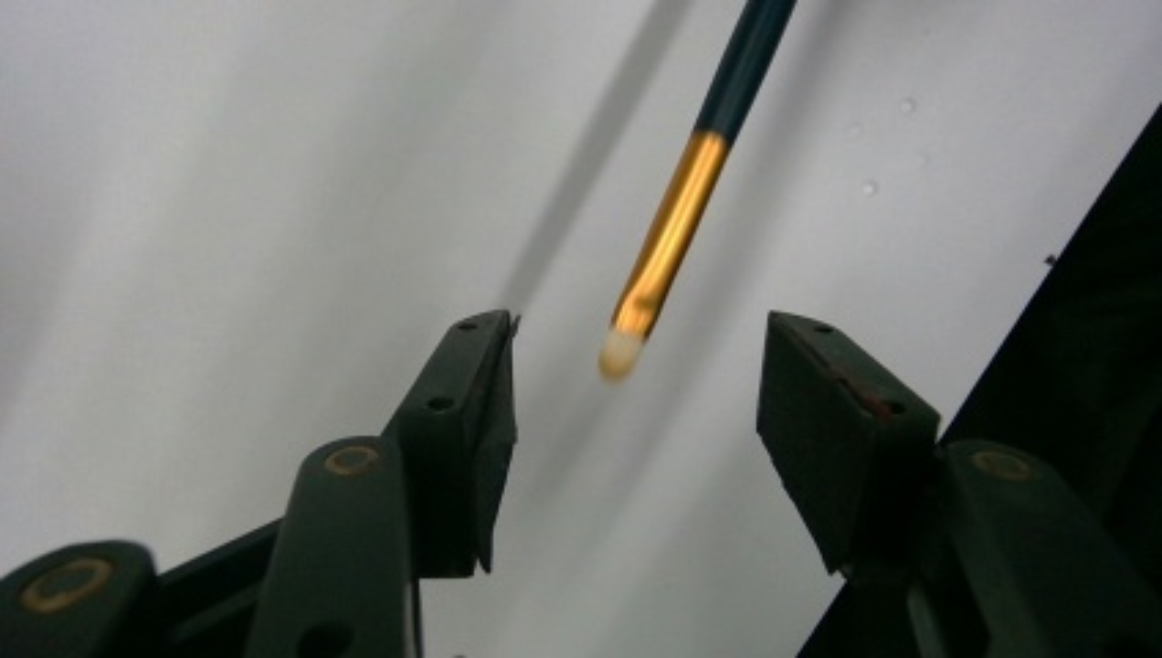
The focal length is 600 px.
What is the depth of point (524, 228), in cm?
15.8
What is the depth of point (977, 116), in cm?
15.8
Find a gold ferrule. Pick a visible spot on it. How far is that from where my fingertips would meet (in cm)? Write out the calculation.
Where the fingertips would meet: pixel (632, 369), depth ≈ 11.4 cm
Gold ferrule: pixel (708, 149), depth ≈ 14.7 cm
Forward = object depth − fingertip depth = 14.7 − 11.4 = 3.3 cm
Right of the fingertips ≈ 2.2 cm
Down from the fingertips ≈ -5.2 cm
Total distance = √(forward² + right² + down²) = √(3.3² + 2.2² + (-5.2)²) = 6.5 cm
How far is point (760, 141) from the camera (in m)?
0.157
